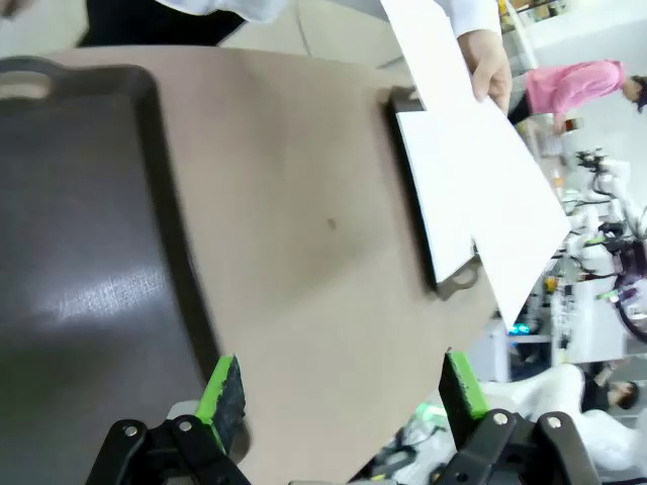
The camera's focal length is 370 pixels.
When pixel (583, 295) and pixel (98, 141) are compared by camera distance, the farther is pixel (583, 295).
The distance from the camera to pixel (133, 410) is 26.8cm.
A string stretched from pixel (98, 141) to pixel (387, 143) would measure 45.0cm.
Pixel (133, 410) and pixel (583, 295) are 252.9cm apart.
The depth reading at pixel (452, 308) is 70.7cm.
